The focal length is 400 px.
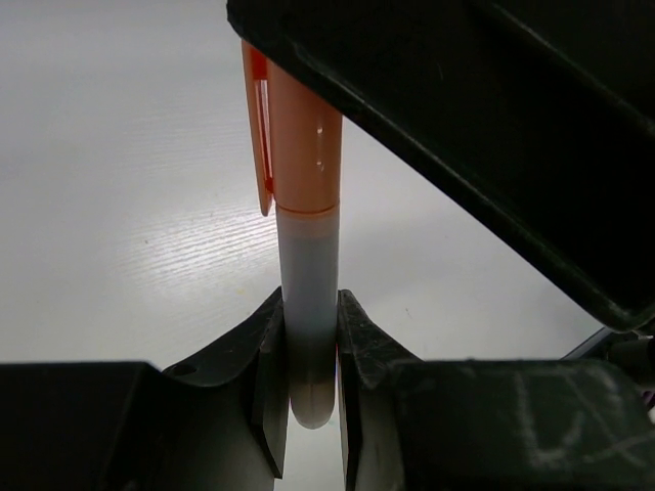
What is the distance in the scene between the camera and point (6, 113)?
12.46 inches

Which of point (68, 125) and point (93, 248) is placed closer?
point (93, 248)

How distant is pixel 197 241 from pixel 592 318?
0.541 m

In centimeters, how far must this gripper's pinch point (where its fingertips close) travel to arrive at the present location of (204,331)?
21.0

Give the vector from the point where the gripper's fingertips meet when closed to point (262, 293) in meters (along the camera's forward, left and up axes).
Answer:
(0.213, 0.055, -0.021)

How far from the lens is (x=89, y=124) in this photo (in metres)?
0.342

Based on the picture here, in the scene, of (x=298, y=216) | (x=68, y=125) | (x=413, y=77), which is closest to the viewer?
(x=413, y=77)

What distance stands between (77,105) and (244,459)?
0.385 metres

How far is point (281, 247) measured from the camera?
0.096 metres

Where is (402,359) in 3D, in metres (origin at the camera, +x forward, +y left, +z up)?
(0.082, -0.015, -0.022)

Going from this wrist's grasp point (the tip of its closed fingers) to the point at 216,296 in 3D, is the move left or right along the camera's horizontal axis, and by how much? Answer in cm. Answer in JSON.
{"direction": "left", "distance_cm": 9.2}

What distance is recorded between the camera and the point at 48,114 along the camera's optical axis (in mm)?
330

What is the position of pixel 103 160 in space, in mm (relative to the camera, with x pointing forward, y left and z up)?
(338, 193, 78)

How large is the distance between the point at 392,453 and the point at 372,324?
7.3cm

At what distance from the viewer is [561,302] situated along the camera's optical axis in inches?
21.39

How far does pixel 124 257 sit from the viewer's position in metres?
0.320

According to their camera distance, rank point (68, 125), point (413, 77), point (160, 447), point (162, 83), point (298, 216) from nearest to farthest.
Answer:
point (160, 447)
point (413, 77)
point (298, 216)
point (68, 125)
point (162, 83)

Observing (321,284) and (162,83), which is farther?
(162,83)

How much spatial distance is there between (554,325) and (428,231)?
220 millimetres

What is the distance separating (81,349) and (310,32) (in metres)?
0.309

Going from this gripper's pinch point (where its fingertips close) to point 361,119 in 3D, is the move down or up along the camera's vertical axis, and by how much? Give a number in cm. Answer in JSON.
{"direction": "up", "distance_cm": 3.6}

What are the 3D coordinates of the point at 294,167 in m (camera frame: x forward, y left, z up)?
(0.085, 0.008, 0.018)

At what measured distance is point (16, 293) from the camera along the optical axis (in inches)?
11.06

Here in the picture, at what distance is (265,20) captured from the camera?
58 millimetres

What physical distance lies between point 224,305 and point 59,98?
22.6 centimetres

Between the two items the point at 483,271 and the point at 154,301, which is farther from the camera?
the point at 483,271

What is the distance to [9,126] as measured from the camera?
12.36 inches
